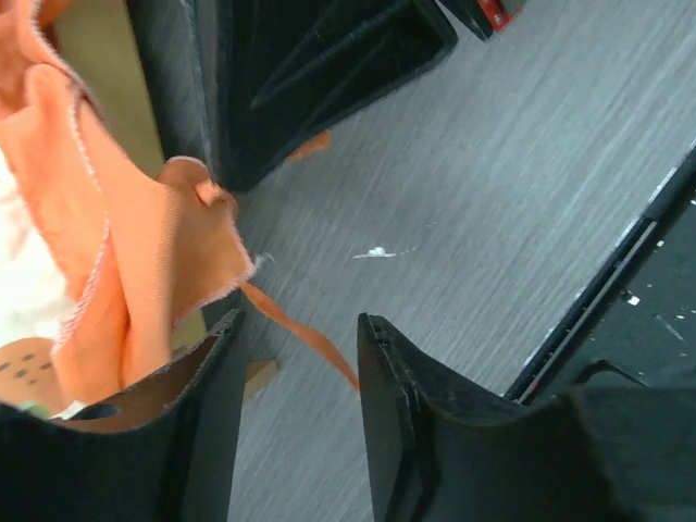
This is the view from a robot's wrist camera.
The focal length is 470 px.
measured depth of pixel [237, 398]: 125mm
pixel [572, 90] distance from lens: 234mm
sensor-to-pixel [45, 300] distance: 181mm
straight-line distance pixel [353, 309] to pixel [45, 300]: 158mm
